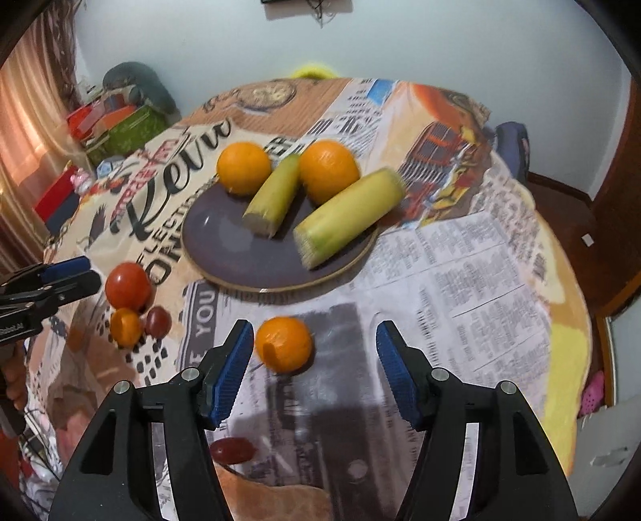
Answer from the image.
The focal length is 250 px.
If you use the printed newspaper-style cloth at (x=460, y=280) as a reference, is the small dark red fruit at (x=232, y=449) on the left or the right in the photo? left
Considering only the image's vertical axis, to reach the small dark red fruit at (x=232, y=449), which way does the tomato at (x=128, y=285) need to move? down
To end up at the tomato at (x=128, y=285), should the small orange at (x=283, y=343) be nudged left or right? left
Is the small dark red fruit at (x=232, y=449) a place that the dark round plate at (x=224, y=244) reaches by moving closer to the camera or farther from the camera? closer
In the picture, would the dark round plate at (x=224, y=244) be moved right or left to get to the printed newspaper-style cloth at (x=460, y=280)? right
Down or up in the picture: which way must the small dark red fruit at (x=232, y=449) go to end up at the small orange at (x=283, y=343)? up
